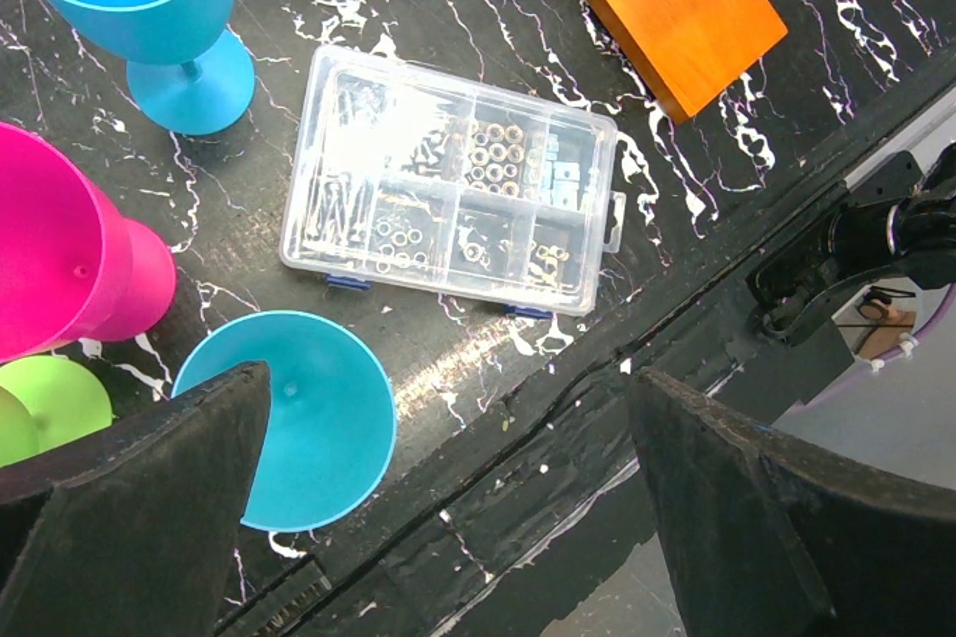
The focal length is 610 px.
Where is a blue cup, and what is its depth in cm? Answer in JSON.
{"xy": [333, 413], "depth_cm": 27.9}
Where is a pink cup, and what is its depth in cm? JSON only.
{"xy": [18, 271], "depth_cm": 28.1}
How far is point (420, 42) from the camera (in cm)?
41.6
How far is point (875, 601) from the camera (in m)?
0.063
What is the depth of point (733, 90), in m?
0.481
